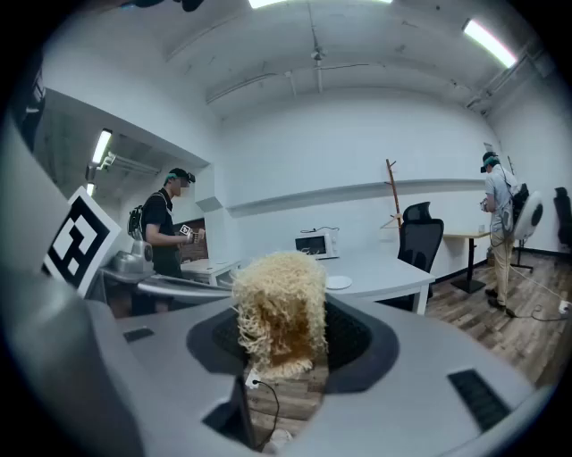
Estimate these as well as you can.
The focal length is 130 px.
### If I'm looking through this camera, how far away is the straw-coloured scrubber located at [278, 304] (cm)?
Approximately 7.9 cm.

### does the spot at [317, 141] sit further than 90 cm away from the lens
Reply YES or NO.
YES

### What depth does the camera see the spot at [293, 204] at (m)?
I'd estimate 1.741 m.

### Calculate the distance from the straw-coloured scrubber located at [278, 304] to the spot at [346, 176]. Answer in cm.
I'd say 167.4 cm.

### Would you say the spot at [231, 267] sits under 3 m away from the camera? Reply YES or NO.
YES

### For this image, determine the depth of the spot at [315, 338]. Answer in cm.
I'd say 7.7 cm.

